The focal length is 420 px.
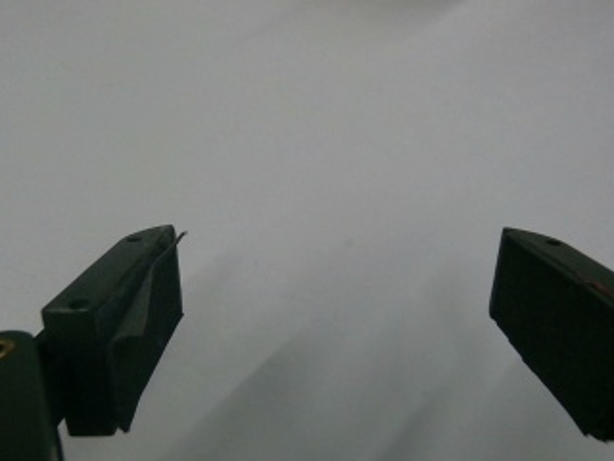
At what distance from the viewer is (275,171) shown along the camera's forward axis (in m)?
0.172

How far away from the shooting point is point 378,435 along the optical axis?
0.378ft

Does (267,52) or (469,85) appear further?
(267,52)

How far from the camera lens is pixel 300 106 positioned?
19.5 centimetres

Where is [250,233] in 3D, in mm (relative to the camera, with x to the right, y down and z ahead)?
(-21, 1, 155)

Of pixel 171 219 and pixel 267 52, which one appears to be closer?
pixel 171 219

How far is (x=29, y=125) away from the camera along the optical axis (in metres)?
0.194

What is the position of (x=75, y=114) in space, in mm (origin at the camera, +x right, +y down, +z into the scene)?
(-112, -56, 198)

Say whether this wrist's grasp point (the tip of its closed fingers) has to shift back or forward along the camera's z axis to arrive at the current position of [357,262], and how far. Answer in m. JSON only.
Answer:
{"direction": "forward", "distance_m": 0.033}

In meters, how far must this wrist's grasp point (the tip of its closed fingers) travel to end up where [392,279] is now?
0.038

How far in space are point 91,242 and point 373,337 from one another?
0.356 feet

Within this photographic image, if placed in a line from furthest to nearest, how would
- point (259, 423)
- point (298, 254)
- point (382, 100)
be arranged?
point (382, 100)
point (298, 254)
point (259, 423)

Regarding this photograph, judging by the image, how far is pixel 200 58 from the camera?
22.0cm

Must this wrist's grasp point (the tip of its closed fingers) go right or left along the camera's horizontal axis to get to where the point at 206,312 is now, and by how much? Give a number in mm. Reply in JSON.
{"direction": "left", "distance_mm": 40}

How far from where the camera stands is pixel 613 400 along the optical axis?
68 mm

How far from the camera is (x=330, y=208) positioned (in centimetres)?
16.1

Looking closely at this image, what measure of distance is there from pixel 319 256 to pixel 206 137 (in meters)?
0.080

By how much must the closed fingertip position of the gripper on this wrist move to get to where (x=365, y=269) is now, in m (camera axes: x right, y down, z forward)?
(0.014, 0.006, 0.031)

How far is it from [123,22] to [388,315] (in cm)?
23.2

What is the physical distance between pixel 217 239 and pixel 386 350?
0.234 feet

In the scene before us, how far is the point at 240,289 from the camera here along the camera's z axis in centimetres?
14.2

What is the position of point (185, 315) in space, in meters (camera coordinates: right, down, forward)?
(-0.040, 0.028, 0.137)

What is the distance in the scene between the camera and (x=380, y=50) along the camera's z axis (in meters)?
0.216

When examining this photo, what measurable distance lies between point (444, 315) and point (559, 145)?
9.7cm

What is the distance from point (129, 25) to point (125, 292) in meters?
0.229

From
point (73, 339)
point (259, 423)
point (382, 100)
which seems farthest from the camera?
point (382, 100)

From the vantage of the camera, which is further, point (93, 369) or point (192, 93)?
point (192, 93)
